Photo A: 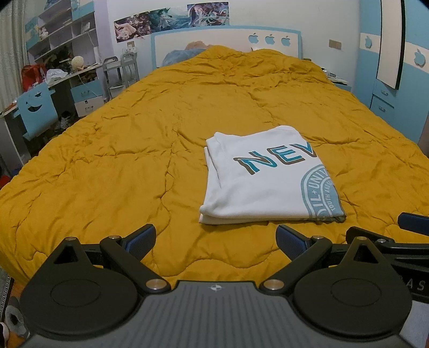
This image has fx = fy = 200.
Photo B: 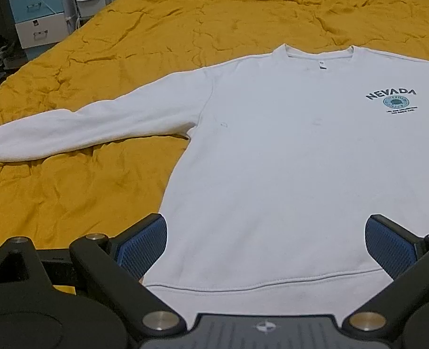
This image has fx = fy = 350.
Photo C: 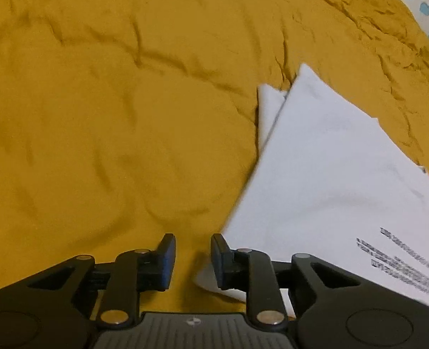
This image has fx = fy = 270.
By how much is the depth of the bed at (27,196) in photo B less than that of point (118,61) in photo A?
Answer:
108.7 centimeters.
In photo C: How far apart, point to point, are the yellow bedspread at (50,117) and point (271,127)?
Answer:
19.5 centimeters.
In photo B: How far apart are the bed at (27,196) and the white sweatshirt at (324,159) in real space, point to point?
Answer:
40.0 centimeters.
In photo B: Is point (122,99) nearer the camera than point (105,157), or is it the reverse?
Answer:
Point (105,157).
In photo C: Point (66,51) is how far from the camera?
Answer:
21.8 centimeters.
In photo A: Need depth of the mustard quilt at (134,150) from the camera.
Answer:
52.5 centimeters.
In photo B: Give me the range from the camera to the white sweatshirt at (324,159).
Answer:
41.9 centimeters.
